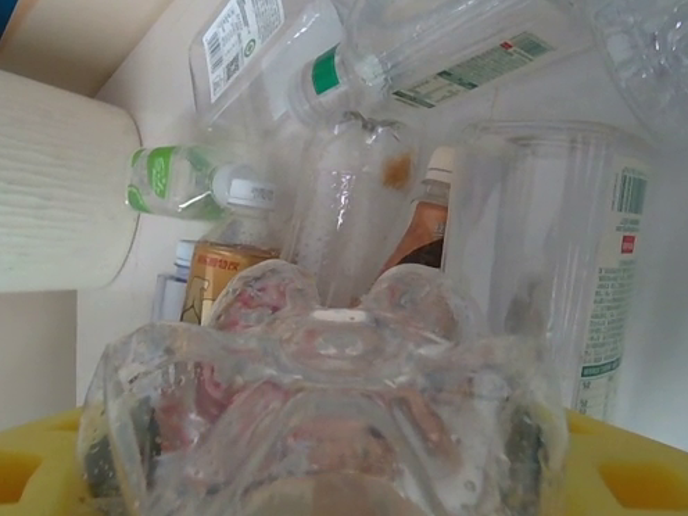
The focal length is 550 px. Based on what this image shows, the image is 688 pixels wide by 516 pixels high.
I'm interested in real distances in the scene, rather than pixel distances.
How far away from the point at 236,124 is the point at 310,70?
9.7 centimetres

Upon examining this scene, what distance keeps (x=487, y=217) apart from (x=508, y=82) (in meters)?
0.089

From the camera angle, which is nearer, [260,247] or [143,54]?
[260,247]

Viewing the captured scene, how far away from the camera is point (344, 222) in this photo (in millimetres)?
303

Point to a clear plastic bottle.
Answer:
(330, 441)

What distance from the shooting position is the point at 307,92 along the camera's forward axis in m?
0.301

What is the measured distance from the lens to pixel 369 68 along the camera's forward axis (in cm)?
27.2

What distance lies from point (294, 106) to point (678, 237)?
20.2 centimetres

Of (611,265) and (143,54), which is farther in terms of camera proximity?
(143,54)

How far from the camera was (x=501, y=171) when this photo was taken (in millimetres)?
198

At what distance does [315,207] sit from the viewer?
0.979 feet

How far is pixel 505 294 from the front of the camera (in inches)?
7.69

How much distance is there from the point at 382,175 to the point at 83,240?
1.243ft

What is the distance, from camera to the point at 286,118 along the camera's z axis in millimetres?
385

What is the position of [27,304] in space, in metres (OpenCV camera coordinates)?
(-0.423, 0.062, 0.705)

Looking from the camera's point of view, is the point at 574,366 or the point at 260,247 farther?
the point at 260,247

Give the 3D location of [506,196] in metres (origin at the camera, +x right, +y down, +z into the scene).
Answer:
(0.058, -0.022, 0.196)

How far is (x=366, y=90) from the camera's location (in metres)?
0.276
